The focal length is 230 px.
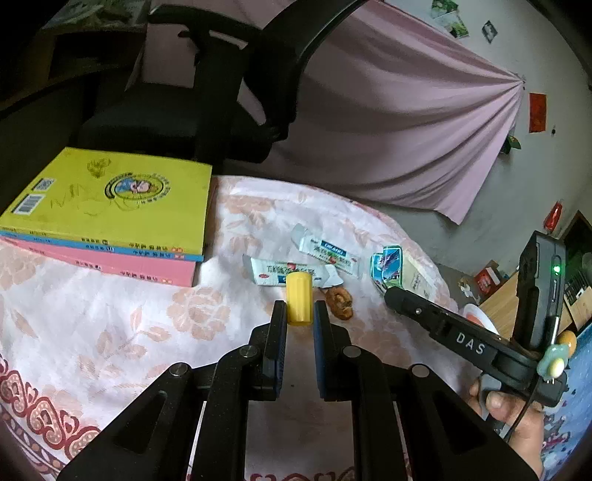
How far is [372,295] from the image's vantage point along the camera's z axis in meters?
0.199

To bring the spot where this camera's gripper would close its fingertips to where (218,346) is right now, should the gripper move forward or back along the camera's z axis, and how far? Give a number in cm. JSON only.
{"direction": "back", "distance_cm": 2.2}

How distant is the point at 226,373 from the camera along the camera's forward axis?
0.064 meters

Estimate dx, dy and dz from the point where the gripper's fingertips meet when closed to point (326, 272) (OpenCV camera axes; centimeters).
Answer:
(2.4, -1.7, 5.3)

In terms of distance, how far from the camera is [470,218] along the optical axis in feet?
4.259

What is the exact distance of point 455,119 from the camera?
0.785 meters

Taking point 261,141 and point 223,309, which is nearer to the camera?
point 223,309

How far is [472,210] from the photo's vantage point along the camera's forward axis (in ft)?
4.078

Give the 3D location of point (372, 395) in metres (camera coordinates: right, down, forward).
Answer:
(0.022, 0.043, 0.054)

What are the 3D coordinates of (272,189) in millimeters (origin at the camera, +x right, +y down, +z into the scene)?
(-26, -62, 224)

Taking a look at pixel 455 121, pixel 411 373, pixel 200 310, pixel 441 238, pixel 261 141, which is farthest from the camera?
pixel 441 238

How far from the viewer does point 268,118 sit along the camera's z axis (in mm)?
572

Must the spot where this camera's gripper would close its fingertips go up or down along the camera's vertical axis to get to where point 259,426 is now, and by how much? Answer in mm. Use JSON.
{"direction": "down", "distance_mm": 51}

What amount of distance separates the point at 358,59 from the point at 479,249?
1.845m

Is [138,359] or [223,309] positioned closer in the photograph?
[138,359]

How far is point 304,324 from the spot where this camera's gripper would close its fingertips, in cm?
1.6

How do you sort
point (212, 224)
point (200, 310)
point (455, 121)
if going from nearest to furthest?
point (200, 310) → point (212, 224) → point (455, 121)

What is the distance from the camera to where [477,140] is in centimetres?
83.3

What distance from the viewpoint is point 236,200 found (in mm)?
200

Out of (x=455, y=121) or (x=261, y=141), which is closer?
(x=261, y=141)

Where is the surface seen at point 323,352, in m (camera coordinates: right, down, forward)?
(0.010, 0.039, 0.080)

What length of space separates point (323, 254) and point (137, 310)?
0.152 m

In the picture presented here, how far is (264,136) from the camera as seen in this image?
45.5 centimetres

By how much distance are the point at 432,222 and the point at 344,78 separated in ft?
3.429

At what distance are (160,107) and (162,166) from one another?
0.300 meters

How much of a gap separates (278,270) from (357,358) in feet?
0.331

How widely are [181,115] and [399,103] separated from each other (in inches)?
33.55
